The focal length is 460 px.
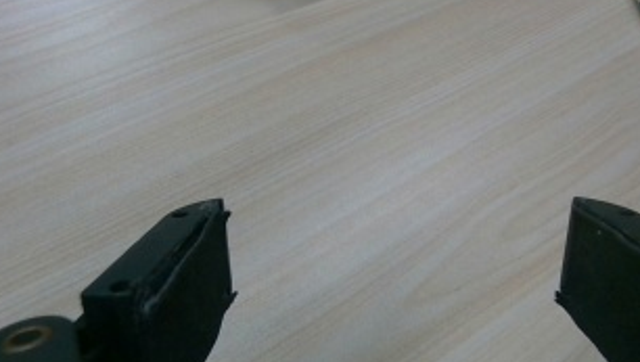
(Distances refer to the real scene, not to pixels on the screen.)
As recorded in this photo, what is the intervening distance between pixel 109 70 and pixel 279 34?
0.267 feet

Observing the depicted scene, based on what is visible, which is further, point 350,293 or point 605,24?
point 605,24

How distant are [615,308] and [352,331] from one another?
9.9 cm

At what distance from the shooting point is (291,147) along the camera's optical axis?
0.657 ft

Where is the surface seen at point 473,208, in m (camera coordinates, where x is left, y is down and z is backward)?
(-0.066, 0.012, -0.189)

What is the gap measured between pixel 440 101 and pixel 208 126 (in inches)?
4.32

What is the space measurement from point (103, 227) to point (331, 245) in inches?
3.38

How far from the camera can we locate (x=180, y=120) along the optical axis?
0.672ft

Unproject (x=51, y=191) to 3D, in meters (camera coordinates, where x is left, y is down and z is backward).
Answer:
(0.103, 0.004, -0.184)

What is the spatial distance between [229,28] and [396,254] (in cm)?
14.4

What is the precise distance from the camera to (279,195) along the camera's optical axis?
187mm

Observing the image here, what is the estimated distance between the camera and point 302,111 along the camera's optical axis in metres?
0.21

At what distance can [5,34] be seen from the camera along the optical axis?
227 mm

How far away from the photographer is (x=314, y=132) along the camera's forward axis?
0.673 feet

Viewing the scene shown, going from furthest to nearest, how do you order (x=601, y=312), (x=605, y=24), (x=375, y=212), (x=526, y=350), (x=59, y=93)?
(x=605, y=24), (x=59, y=93), (x=375, y=212), (x=526, y=350), (x=601, y=312)

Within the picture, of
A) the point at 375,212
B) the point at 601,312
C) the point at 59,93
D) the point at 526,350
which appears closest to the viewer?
the point at 601,312

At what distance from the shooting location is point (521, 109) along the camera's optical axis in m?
0.22

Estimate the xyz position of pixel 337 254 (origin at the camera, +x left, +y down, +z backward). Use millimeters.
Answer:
(-7, 28, -175)

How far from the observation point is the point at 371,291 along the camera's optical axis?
0.551 feet

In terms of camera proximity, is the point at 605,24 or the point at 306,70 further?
the point at 605,24

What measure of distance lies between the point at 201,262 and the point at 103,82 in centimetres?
16.0

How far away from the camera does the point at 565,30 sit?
25.4 centimetres

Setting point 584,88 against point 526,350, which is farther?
point 584,88
